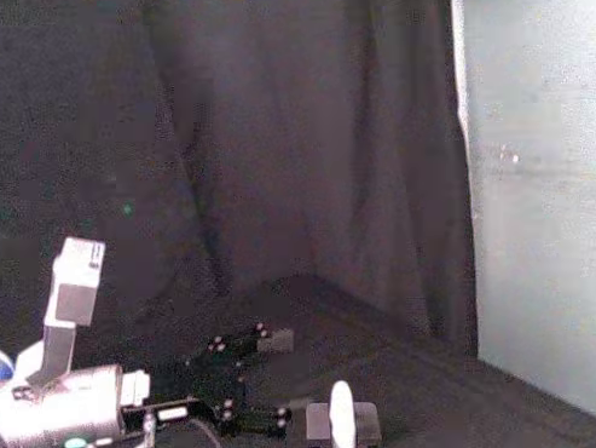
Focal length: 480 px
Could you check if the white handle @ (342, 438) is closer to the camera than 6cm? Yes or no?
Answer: No.
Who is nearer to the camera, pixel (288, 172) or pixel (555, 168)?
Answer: Pixel (555, 168).
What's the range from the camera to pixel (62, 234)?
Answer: Roughly 73.8cm.
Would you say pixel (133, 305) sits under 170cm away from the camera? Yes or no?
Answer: Yes.
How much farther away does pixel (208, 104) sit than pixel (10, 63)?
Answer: Roughly 11.7cm.
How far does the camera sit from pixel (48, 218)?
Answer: Roughly 72.5cm.
